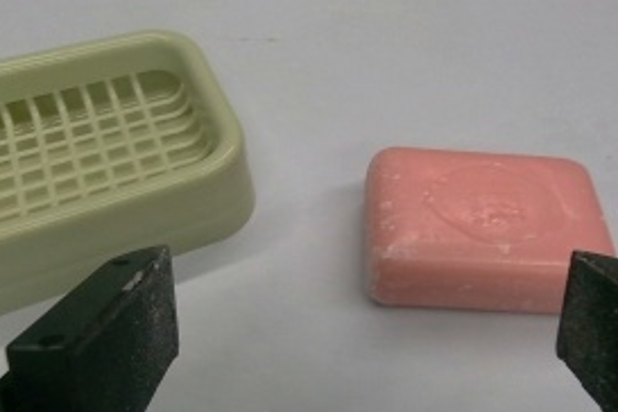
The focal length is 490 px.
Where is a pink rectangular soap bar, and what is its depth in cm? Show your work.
Position in the image: (481, 218)
Endpoints: (365, 224), (609, 237)
Apparent size = sqrt((609 - 365)^2 + (237 - 224)^2) = 244 px
True size: about 7.6 cm
Depth = focal length * true size / apparent size = 490 * 7.6 / 244 = 15.3 cm
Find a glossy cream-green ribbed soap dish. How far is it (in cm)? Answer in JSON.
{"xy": [41, 161], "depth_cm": 17.3}
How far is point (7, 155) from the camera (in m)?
0.174
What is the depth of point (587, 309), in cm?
8.2
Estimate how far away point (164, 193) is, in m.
0.151
